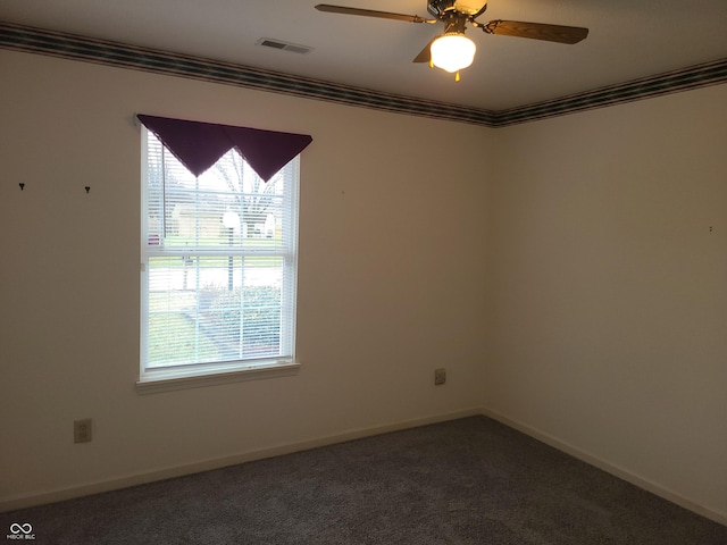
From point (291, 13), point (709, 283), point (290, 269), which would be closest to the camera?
point (291, 13)

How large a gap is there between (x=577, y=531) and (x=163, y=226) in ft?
8.82

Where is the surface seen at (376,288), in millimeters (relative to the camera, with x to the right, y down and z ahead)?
(90, 114, 3494)

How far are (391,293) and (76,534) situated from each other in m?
2.22

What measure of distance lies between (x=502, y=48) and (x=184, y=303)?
2.17m

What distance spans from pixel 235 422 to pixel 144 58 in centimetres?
212

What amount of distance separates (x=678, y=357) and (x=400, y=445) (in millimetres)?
1759

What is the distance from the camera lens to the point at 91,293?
265 cm

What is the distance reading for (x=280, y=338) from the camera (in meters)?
3.23

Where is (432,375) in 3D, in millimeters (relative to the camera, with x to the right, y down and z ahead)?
(516, 772, 3805)

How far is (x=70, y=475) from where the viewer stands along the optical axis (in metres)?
2.65

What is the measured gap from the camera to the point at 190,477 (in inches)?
115

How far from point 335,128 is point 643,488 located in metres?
2.84

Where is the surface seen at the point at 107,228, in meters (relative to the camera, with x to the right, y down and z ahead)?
(-1.35, -0.23, 2.66)

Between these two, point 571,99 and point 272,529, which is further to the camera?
point 571,99

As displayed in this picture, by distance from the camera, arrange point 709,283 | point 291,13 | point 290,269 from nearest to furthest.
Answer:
1. point 291,13
2. point 709,283
3. point 290,269

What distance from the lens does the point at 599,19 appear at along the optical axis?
209cm

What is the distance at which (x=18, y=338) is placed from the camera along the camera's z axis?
251cm

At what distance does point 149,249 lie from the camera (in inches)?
110

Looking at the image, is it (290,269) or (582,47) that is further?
(290,269)

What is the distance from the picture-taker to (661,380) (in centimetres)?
286

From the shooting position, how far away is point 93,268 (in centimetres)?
265
